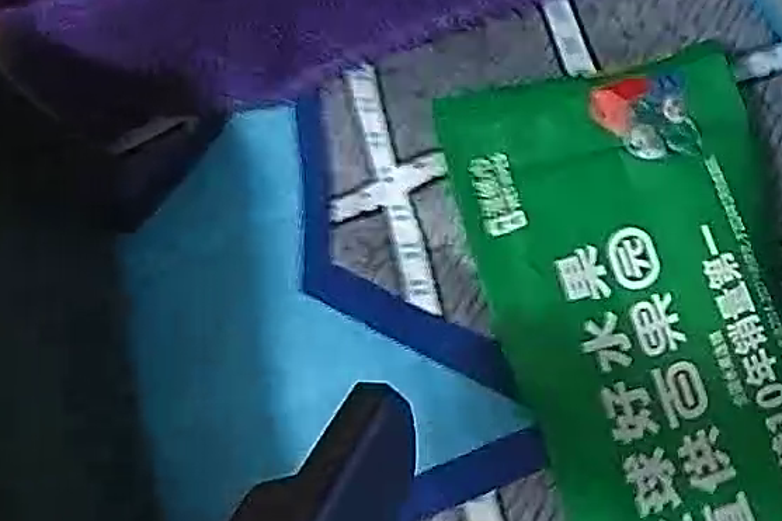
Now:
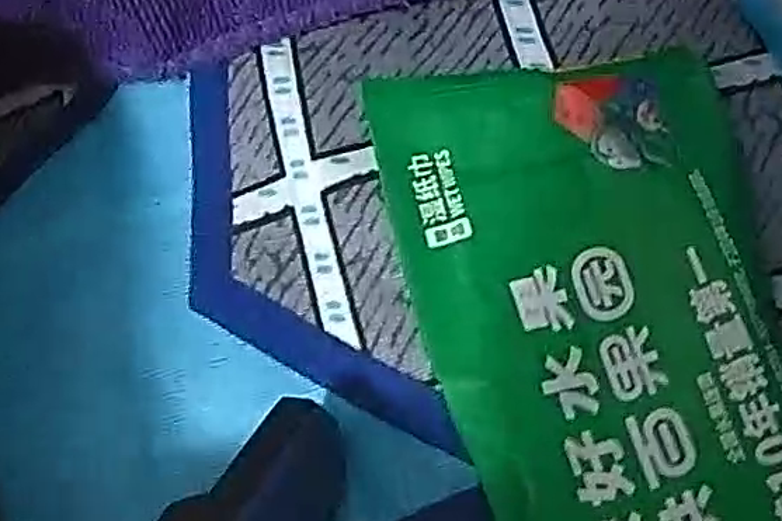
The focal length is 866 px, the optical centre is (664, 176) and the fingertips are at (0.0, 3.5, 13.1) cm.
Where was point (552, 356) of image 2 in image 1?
[591, 320]
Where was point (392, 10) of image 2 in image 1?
[457, 33]
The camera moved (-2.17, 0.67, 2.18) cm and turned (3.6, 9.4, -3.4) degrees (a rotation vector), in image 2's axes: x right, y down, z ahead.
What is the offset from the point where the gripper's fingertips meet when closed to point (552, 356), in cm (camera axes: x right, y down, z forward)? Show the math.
Match in image 1: (591, 320)
Lens distortion: small
With the camera's turn undone = (591, 320) rotated by (-3.6, -9.4, 3.4) degrees = (432, 373)
Disparity in x = 432 − 552 = -120 px
Pixels from centre = 432 − 664 = -232 px
Depth = (focal length × move right − pixels from centre × move ahead) / disparity = (866 × (-2.17) − (-232) × 2.18) / (-120) = (-1879.22 − (-505.76)) / (-120) = -1373.46 / (-120) = 11.4 cm
Right of the camera = (x − centre x) × depth / focal length = (552 − 664) × 11.4 / 866 = -1.5 cm
Down from the camera = (y − centre y) × depth / focal length = (356 − 176) × 11.4 / 866 = 2.4 cm
From the fingertips = (right, down, depth) − fingertips = (-1.5, 2.4, 11.4) − (0.0, 3.5, 13.1) = (-1.5, -1.1, -1.7) cm
Is that point where the fingertips would close? maybe
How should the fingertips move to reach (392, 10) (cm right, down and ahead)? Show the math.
Match in image 1: (457, 33)
Lens distortion: small
With the camera's turn undone = (457, 33) rotated by (-3.6, -9.4, 3.4) degrees = (310, 65)
Disparity in x = 310 − 392 = -82 px
Pixels from centre = 310 − 664 = -354 px
Depth = (focal length × move right − pixels from centre × move ahead) / disparity = (866 × (-2.17) − (-354) × 2.18) / (-82) = (-1879.22 − (-771.72)) / (-82) = -1107.5 / (-82) = 13.5 cm
Right of the camera ≈ -4.5 cm
Down from the camera ≈ -2.7 cm
From the fingertips = (right, down, depth) − fingertips = (-4.5, -2.7, 13.5) − (0.0, 3.5, 13.1) = (-4.5, -6.2, 0.4) cm
Is that point where the fingertips would close? no
